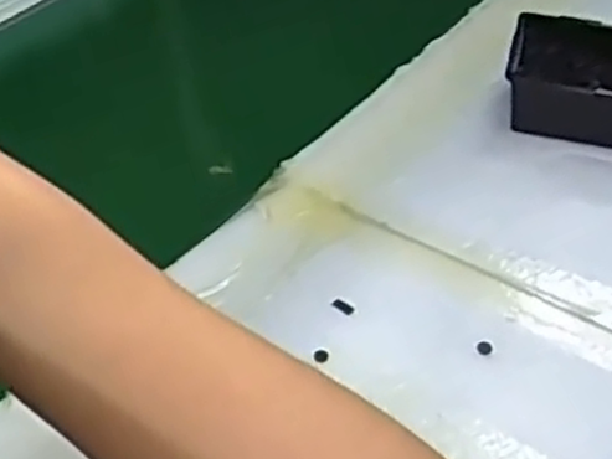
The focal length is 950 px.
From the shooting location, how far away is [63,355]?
0.883ft

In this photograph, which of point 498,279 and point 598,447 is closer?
point 598,447

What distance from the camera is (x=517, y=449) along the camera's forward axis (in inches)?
22.76

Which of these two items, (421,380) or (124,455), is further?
(421,380)

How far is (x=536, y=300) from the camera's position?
26.66 inches

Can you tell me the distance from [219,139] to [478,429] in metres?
1.427

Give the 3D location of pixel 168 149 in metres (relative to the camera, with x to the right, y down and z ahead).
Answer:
(-0.250, -0.146, 1.731)

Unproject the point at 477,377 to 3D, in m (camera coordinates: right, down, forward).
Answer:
(0.112, 0.097, 0.618)

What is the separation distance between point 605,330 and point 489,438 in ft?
0.432

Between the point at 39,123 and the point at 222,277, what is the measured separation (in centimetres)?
91.6

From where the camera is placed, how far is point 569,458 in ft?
1.889

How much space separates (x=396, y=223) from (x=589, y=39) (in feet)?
0.960

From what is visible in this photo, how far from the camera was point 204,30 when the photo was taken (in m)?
1.891

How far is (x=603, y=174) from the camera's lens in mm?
811

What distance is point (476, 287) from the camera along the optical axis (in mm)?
685

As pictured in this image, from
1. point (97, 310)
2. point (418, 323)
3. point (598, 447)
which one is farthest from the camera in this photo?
point (418, 323)

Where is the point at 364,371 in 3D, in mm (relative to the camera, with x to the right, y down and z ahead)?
(39, 94, 626)

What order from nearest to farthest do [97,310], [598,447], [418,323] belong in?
[97,310], [598,447], [418,323]

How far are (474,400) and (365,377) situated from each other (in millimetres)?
72

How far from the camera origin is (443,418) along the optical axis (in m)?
0.598

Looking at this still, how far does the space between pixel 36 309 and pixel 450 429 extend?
383 millimetres

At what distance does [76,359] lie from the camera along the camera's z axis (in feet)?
0.885

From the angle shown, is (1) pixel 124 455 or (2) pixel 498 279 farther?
(2) pixel 498 279
